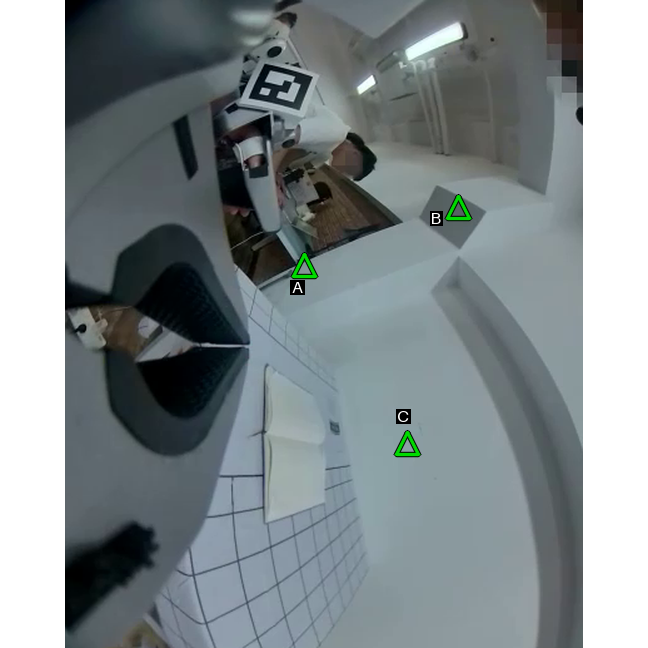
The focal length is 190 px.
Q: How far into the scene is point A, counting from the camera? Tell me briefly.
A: The range from the camera to point A is 109.5 centimetres.
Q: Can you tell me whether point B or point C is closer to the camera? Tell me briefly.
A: Weighing point B against point C for camera distance, the nearer is point C.
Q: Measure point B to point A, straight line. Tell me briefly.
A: Point B and point A sit about 85.5 centimetres from each other.
